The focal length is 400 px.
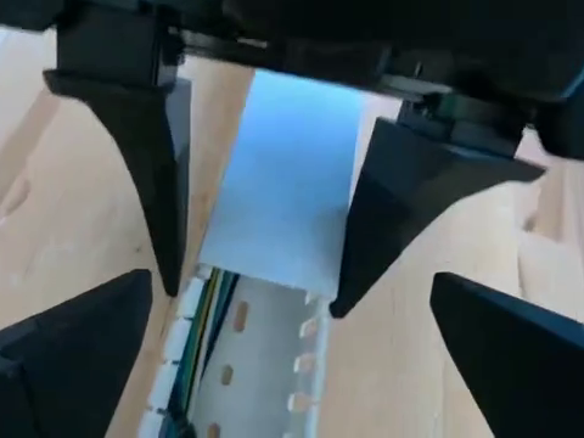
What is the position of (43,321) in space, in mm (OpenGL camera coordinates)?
(-47, -19, -70)

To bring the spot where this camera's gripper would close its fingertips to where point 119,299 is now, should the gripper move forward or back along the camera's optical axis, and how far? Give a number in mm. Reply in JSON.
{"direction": "back", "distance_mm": 29}

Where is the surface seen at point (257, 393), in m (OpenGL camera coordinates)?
(-0.015, -0.074, -0.164)

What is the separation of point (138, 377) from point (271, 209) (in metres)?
0.077

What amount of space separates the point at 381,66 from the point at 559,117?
4.5 cm

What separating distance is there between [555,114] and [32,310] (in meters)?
0.190

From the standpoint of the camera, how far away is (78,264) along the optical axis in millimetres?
165

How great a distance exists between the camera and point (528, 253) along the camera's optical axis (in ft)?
0.771

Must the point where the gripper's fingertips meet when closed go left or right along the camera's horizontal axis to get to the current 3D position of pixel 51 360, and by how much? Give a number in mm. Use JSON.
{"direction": "left", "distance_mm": 38}

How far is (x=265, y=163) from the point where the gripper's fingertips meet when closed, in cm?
6.0

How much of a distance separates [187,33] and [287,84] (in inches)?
2.85

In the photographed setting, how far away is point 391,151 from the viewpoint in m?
0.135

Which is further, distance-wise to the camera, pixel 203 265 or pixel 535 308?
pixel 203 265

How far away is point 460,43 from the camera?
55mm

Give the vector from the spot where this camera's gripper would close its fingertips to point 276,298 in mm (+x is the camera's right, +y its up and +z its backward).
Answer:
(-8, -17, -74)

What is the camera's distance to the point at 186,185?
0.126m

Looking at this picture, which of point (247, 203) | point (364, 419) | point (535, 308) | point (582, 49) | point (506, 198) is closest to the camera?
point (582, 49)

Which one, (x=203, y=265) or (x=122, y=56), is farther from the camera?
(x=203, y=265)

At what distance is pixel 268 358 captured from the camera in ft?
0.562

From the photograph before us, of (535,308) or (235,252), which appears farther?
(235,252)

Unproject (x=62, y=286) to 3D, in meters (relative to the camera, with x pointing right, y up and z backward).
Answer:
(-0.098, -0.029, -0.160)

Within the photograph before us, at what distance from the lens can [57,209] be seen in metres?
0.172

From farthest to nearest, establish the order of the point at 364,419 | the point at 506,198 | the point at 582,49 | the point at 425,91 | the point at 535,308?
the point at 506,198, the point at 364,419, the point at 425,91, the point at 535,308, the point at 582,49

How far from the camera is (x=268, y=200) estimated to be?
0.478 feet

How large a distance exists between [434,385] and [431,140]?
124 millimetres

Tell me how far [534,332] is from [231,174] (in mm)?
106

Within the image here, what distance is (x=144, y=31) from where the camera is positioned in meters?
0.089
